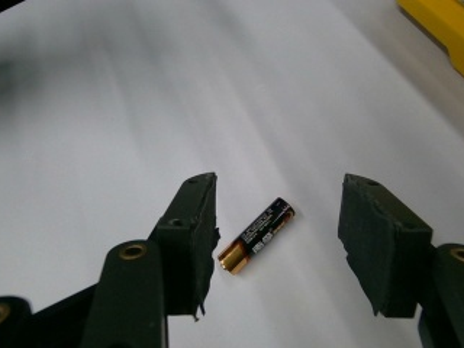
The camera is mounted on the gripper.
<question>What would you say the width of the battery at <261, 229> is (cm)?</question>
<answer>1.3</answer>
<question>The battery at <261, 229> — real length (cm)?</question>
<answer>5.0</answer>
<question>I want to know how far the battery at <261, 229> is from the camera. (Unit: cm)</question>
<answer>17.1</answer>
